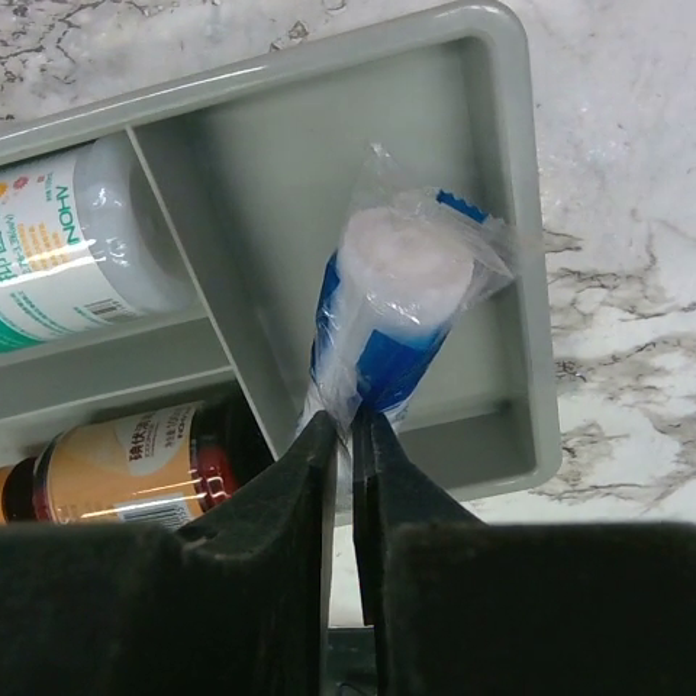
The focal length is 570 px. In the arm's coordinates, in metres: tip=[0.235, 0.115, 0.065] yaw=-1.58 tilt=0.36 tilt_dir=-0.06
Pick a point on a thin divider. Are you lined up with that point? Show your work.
Thin divider: pixel (163, 148)
Spot straight below the gripper: (347, 420)
Gap right in the picture ≈ -0.044 m
Gap up in the picture ≈ 0.064 m
Picture right, in the arm's axes = (cos(yaw), sin(yaw)) = (cos(-1.58), sin(-1.58)) = (-0.009, -1.000)
Picture up, in the arm's axes = (-sin(yaw), cos(yaw)) = (1.000, -0.009)
Move = gap right × picture right + gap up × picture up = -0.044 × (-0.009, -1.000) + 0.064 × (1.000, -0.009) = (0.064, 0.043) m
Goal = tip + move = (0.235, 0.115) + (0.064, 0.043) = (0.299, 0.158) m
Distance to move = √(0.064² + 0.043²) = 0.077 m
Lined up (within 0.02 m)? 0.077 ≥ 0.02, so no
